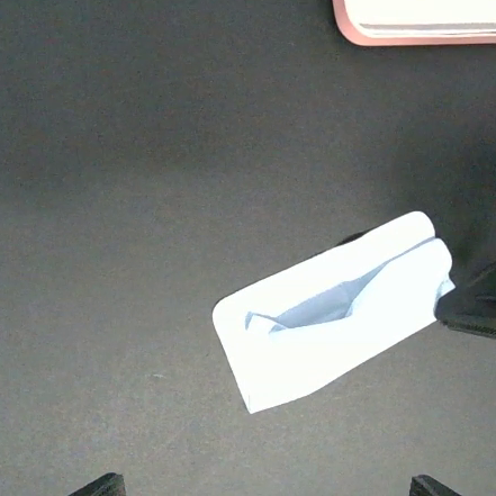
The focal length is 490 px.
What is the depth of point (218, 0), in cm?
23.5
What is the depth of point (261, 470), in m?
0.247
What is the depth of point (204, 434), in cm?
23.6
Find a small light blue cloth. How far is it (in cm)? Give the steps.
Location: (321, 316)
Edge pixels: (230, 362), (450, 262)
Apparent size = sqrt((450 - 230)^2 + (362 - 262)^2) = 242 px
Real size: about 13.3 cm
Distance from the camera = focal length * real size / apparent size = 490 * 13.3 / 242 = 26.9 cm
